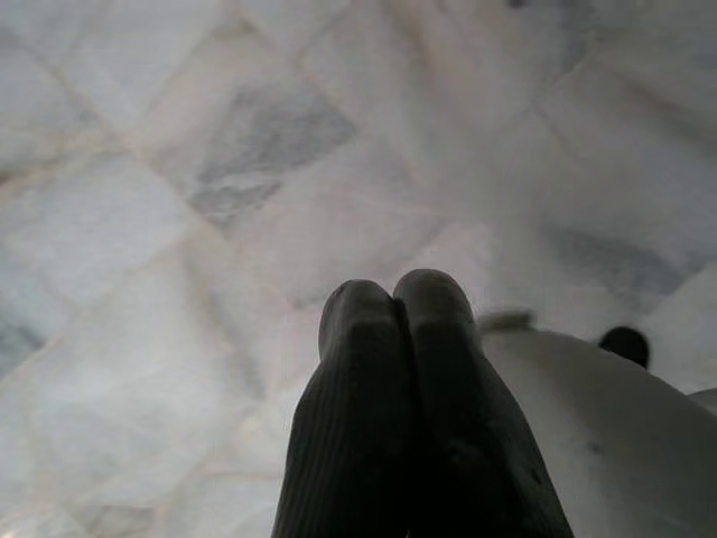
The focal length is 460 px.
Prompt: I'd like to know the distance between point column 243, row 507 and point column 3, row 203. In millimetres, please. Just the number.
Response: 592

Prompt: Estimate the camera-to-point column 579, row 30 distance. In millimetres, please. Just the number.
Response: 629

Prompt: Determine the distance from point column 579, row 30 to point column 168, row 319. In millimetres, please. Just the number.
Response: 725

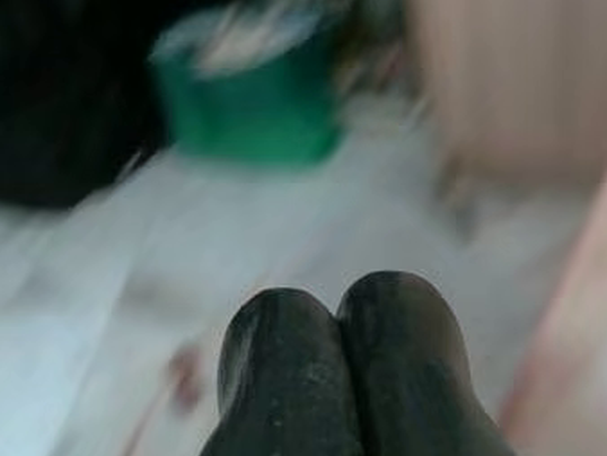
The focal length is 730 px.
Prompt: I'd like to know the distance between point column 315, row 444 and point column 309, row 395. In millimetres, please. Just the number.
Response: 7

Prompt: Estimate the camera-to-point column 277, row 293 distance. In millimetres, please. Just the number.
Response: 94

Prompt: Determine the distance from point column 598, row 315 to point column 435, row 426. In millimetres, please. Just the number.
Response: 130

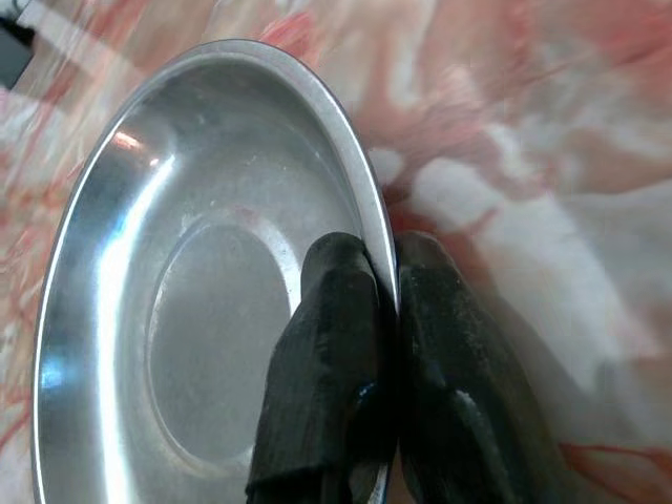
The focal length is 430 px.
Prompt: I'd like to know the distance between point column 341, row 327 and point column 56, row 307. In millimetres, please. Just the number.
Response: 186

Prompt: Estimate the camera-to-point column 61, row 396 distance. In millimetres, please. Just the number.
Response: 188

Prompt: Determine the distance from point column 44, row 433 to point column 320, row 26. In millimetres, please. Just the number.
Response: 216

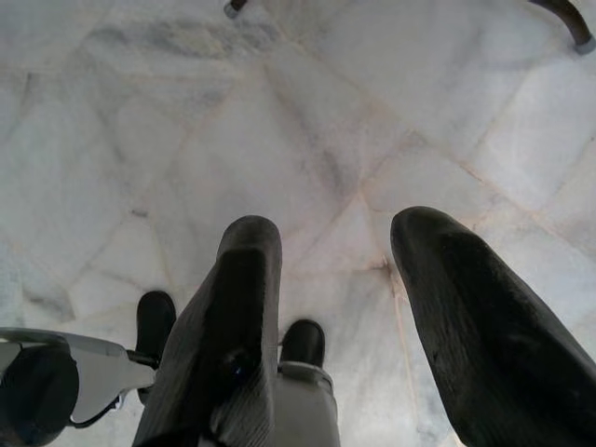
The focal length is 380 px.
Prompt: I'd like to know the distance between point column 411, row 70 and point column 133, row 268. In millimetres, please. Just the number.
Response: 624

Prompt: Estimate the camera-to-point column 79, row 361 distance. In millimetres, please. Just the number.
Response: 372

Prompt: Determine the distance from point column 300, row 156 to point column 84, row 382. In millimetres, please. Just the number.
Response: 467

